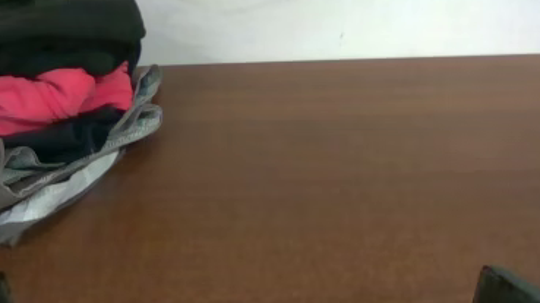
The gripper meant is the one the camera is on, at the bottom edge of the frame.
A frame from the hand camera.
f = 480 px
[INFO] TCP lateral offset to the black fabric at (22,31): Left: 17.6 cm.
[INFO] forward reach from the gripper tips to the black fabric at (22,31): 29.4 cm.
